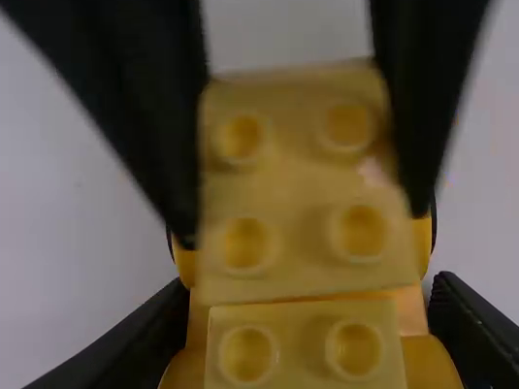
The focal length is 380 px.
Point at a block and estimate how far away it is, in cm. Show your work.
Position in the image: (328, 344)
Edge pixels: (208, 344), (400, 344)
Size in the image = 400 − 208 = 192 px
True size ≈ 2.9 cm
Depth = focal length × true size / size in the image = 380 × 2.9 / 192 = 5.7 cm
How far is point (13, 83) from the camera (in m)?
0.14
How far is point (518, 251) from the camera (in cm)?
10.6
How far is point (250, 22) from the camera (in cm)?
14.6
